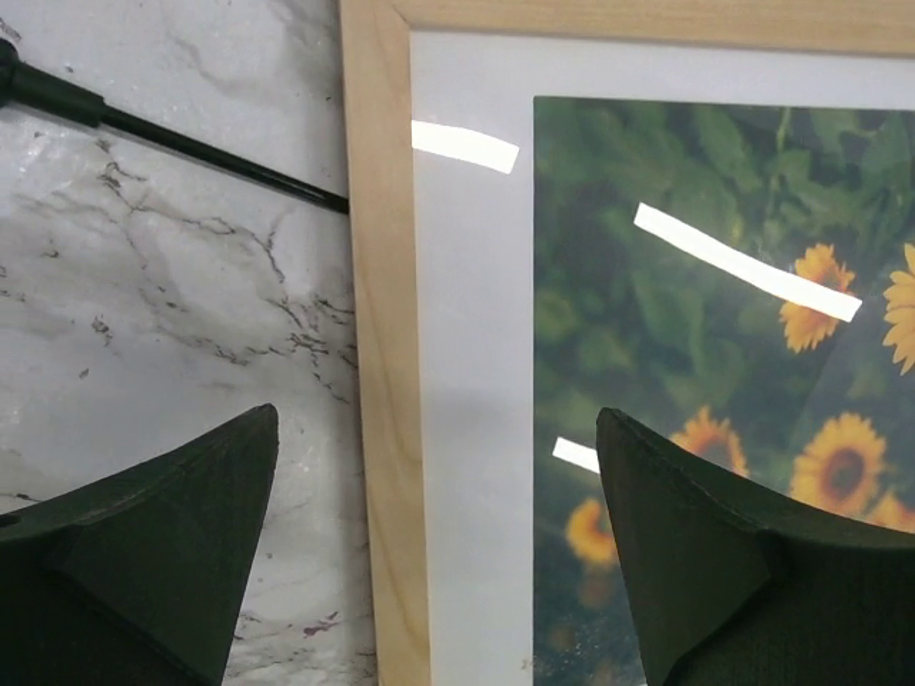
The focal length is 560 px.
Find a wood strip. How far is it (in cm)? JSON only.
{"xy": [376, 32], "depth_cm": 18.6}
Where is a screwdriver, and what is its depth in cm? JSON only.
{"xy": [30, 86], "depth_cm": 14.9}
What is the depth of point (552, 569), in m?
0.236
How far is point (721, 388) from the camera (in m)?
0.238
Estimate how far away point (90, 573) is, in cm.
7.3
